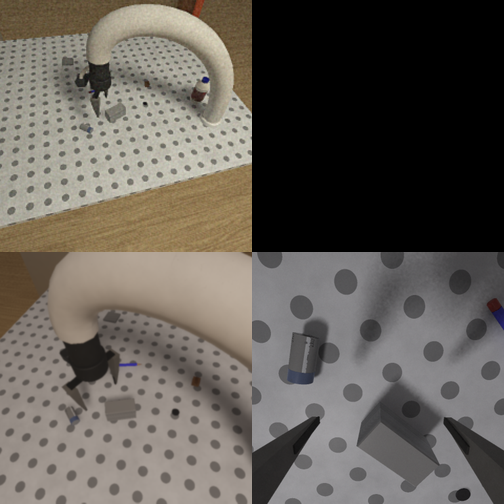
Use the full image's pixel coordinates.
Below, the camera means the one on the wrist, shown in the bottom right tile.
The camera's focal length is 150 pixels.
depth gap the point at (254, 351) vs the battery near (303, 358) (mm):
23
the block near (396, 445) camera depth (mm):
149
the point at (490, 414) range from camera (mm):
194
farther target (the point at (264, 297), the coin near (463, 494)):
coin near (463, 494)
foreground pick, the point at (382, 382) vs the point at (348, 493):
point at (382, 382)
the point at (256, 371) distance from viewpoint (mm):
182
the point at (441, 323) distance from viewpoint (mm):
168
